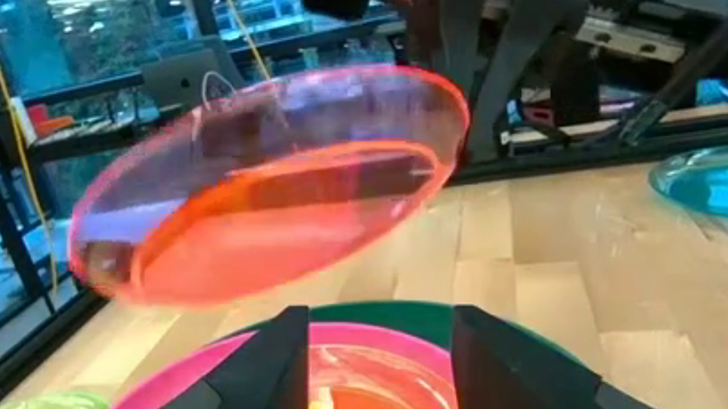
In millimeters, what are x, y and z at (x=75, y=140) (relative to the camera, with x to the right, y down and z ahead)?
(-1030, -229, 2026)

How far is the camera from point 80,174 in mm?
3466

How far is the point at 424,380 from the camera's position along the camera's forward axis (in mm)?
283

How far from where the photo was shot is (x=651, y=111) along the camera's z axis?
0.620m

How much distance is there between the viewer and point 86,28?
3.364 metres

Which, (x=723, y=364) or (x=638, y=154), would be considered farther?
(x=638, y=154)

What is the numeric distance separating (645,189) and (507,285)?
8.11 inches

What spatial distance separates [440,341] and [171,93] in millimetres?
2037

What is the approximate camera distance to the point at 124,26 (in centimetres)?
336.1

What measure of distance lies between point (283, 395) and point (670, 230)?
0.481 meters

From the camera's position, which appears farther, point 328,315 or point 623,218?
point 623,218

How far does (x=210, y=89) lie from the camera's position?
2149 mm

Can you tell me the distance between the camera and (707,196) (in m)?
0.511

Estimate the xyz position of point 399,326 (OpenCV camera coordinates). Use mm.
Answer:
(20, 70, 337)

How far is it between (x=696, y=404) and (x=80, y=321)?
0.482 meters

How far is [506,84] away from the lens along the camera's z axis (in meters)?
0.238

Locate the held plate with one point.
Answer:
(281, 183)

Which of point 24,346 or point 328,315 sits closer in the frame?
point 328,315
